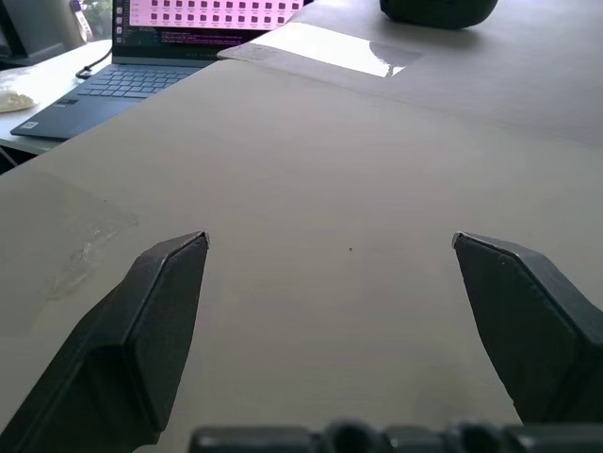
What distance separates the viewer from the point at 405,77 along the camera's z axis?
23.0 cm

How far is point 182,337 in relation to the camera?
0.273ft

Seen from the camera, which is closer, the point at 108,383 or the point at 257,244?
the point at 108,383

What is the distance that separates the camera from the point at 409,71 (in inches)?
9.36

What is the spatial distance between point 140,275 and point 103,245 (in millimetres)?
67

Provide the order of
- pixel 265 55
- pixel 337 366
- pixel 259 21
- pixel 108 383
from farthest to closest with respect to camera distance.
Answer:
pixel 259 21 → pixel 265 55 → pixel 337 366 → pixel 108 383

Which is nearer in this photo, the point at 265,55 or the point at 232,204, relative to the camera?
the point at 232,204

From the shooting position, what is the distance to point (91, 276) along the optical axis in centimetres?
11.7

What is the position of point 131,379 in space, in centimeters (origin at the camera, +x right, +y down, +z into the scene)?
(-2.8, 2.5, 6.1)

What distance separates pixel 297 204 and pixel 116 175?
0.261ft

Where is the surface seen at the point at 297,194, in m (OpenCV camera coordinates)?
(-0.001, -0.013, 0.148)

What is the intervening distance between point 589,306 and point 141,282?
8.1cm

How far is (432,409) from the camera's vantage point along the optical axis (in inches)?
3.09

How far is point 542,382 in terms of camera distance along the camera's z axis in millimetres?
66

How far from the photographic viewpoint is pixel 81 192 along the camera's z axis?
0.149m

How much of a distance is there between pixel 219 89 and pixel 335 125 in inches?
3.32

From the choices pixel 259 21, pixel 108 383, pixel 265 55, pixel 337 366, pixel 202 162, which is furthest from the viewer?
pixel 259 21

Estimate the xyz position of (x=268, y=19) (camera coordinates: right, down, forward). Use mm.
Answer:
(-48, -310, 547)

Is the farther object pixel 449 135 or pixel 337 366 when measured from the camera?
pixel 449 135

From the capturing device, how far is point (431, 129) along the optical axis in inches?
7.20

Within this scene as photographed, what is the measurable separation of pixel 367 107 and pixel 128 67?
51.0 centimetres

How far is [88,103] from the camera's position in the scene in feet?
1.571

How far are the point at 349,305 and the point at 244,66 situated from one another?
20.5cm
